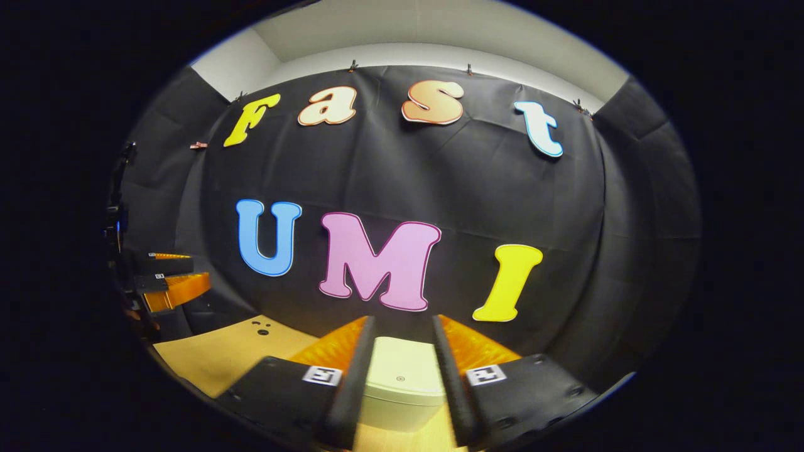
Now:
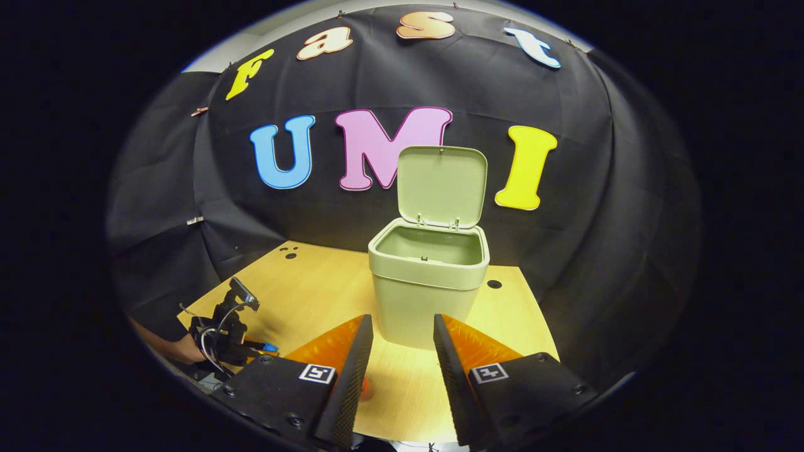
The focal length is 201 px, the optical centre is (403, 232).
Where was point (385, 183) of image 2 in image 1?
[365, 296]
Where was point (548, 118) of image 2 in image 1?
[538, 230]
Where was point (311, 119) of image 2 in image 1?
[298, 210]
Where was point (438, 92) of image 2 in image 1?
[431, 203]
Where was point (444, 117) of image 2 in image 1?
[432, 236]
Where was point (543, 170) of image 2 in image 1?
[524, 285]
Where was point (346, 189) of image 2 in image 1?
[325, 293]
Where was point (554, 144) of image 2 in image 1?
[539, 259]
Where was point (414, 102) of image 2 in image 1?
[405, 214]
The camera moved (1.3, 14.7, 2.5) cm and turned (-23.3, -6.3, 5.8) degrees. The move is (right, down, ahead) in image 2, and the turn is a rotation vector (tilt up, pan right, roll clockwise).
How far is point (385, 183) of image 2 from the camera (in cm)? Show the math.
Match in image 1: (365, 296)
Lens distortion: too large to triangulate
Estimated depth ≈ 61.4 cm
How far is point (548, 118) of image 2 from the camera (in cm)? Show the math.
Match in image 1: (538, 230)
Lens distortion: too large to triangulate
Estimated depth ≈ 37.6 cm
